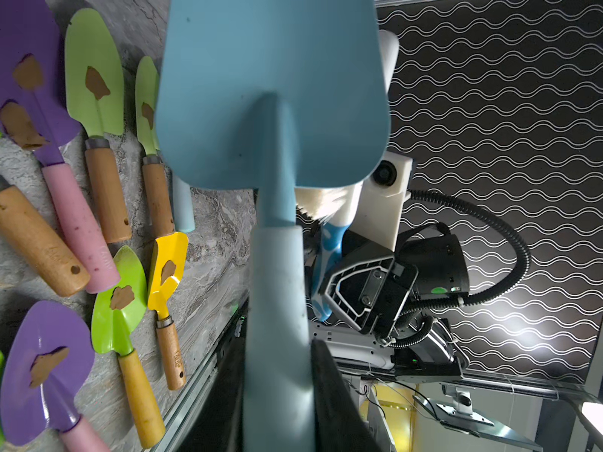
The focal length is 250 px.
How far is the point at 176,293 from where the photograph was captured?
36.1 cm

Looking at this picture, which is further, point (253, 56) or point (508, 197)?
point (508, 197)

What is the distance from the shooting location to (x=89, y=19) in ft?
0.642

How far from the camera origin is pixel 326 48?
0.292 feet

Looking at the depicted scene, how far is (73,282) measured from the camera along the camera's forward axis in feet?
0.580

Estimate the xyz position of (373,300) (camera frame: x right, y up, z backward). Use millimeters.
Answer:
(58, -57, -216)

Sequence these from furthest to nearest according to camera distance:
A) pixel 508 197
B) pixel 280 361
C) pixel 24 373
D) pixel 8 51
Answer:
1. pixel 508 197
2. pixel 24 373
3. pixel 8 51
4. pixel 280 361

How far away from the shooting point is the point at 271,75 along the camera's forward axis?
3.55 inches

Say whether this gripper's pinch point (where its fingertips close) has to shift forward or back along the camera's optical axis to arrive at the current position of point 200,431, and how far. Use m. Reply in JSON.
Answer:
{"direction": "back", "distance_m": 0.038}

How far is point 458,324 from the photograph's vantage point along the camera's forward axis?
2.754 feet

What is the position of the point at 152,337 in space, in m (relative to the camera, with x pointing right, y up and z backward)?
(-0.191, -0.133, -0.316)

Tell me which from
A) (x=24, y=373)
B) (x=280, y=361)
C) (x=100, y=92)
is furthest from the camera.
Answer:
(x=100, y=92)

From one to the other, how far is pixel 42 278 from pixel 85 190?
80 mm

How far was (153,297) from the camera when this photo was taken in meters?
0.303

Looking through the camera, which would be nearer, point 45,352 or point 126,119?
point 45,352

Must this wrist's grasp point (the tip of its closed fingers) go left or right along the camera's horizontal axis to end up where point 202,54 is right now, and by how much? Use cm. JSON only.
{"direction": "left", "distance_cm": 2.9}

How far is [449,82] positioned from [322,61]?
2.570 feet

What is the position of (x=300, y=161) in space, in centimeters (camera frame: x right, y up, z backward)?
(-0.1, 2.3, -9.5)

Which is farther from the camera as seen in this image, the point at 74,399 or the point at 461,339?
the point at 461,339

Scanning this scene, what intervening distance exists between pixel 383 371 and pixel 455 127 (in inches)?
24.18

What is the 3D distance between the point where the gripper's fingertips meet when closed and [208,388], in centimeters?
47.6

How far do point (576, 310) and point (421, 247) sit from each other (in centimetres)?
82.6

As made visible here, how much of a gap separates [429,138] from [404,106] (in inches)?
4.25

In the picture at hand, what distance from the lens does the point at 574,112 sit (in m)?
0.666

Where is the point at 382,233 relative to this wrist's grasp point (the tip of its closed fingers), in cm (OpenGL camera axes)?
(7.8, 4.1, -13.3)

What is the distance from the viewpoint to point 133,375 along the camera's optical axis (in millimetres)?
263

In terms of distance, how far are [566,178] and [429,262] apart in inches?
27.89
